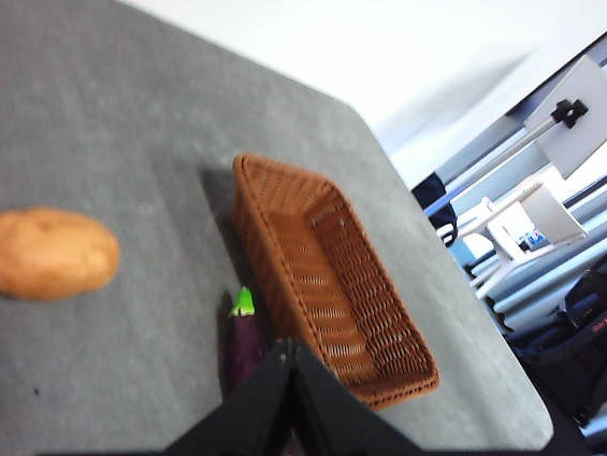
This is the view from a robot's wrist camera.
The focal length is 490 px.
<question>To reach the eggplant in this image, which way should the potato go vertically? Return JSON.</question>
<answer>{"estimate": "down"}</answer>
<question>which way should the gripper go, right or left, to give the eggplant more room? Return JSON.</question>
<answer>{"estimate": "right"}</answer>
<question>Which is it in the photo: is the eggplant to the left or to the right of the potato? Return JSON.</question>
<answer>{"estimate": "right"}</answer>
